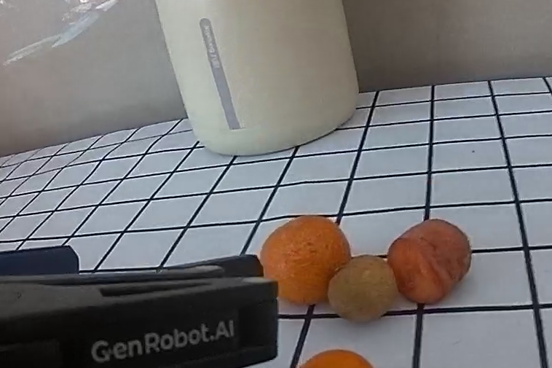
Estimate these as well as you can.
- Which side of centre, right or left, is the only one the reddish-orange fruit at (430, 260) is present in?
- right
- Seen through the back of a slide of this image, which side holds the brown kiwi-like fruit at (363, 286), left or right?
- left
